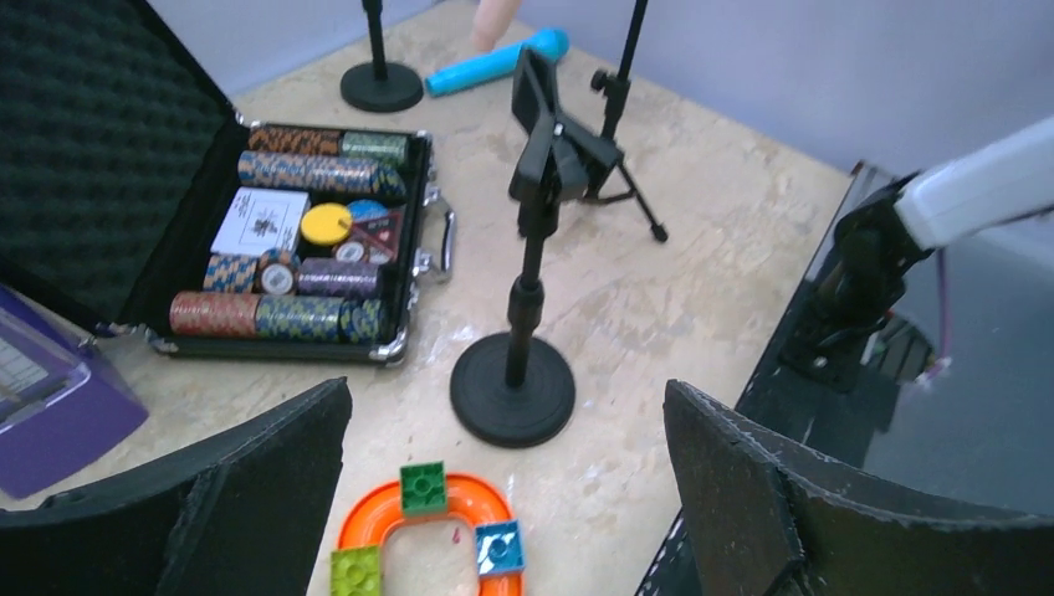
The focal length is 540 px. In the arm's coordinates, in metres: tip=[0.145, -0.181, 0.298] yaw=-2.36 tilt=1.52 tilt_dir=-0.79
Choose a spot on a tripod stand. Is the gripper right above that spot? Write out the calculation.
Tripod stand: at (609, 83)
Where the gripper would land: (482, 592)
Gap right in the image ~ 0.090 m
Gap up in the image ~ 0.398 m
Image right, in the arm's axes = (cos(yaw), sin(yaw)) = (cos(-2.36), sin(-2.36)) = (-0.710, -0.704)
Image up, in the arm's axes = (-sin(yaw), cos(yaw)) = (0.704, -0.710)
Move = gap right * image right + gap up * image up = 0.090 * (-0.710, -0.704) + 0.398 * (0.704, -0.710) = (0.216, -0.346) m
New position = tip + move = (0.145, -0.181) + (0.216, -0.346) = (0.361, -0.527) m
Length of the move = sqrt(0.216**2 + (-0.346)**2) = 0.408 m
Lined up (within 0.02 m)? 0.408 >= 0.02, so no
